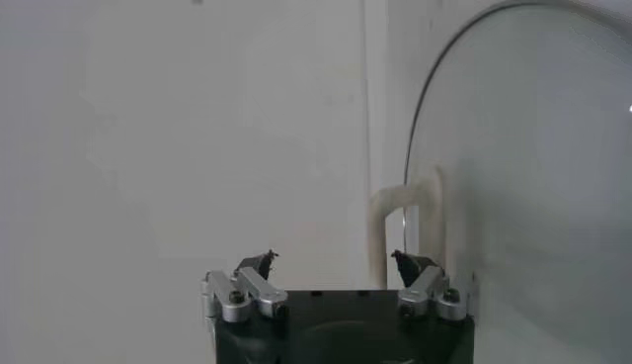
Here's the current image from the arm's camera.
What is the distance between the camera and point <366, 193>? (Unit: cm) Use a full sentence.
Measured from the camera, point <366, 193> is 58.7 centimetres away.
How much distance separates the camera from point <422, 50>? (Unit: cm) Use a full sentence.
From the lens, point <422, 50> is about 29.5 centimetres away.
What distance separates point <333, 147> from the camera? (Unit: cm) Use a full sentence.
From the lens, point <333, 147> is about 57.8 centimetres away.
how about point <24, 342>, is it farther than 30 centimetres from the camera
Yes.
